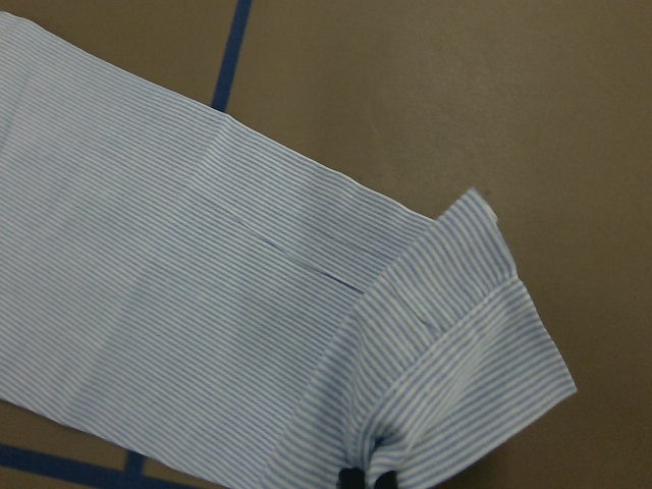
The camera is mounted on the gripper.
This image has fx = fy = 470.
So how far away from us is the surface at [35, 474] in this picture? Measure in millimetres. 230
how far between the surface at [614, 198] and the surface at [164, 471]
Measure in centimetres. 25.6
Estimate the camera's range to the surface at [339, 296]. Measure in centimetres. 23.7
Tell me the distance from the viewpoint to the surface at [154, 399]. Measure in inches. 9.2
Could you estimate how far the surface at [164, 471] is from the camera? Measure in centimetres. 22.3
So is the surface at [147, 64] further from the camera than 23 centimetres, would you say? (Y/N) Y
